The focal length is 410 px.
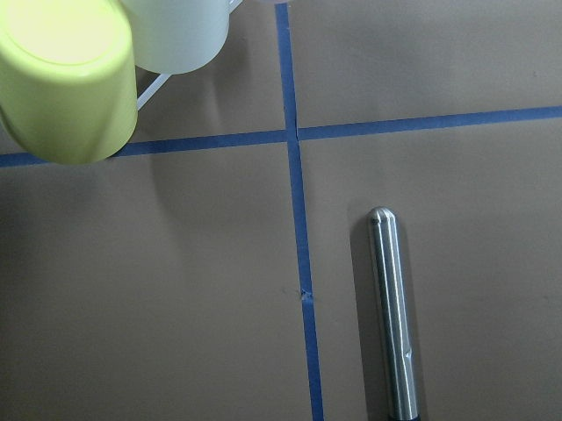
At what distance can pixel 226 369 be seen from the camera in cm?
33.8

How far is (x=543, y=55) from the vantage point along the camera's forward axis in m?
0.334

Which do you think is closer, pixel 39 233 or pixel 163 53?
pixel 163 53

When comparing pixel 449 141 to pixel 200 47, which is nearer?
pixel 200 47

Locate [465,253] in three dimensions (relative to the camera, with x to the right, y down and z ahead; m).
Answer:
(0.155, 0.034, 0.342)

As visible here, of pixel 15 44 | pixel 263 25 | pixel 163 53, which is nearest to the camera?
pixel 15 44

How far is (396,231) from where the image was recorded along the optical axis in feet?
1.068

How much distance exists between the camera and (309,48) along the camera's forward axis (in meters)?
0.324

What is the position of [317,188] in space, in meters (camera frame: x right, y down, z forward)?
(0.029, -0.020, 0.332)

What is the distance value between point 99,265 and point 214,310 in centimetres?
9.9

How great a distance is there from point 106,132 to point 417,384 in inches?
12.26

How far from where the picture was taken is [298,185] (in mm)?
331

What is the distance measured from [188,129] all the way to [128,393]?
0.726ft

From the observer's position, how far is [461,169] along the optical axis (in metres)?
0.337

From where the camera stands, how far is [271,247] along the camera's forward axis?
0.333 metres

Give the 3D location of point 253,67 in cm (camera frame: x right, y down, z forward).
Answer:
(-2.2, -11.5, 32.3)

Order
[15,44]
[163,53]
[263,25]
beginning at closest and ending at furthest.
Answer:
[15,44] → [163,53] → [263,25]

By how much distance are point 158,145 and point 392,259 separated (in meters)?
0.206

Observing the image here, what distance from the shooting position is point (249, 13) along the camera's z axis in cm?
32.0

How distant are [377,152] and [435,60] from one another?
0.087 metres

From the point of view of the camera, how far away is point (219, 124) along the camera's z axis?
32.4 cm

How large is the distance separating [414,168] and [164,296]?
229 mm

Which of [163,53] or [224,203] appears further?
[224,203]
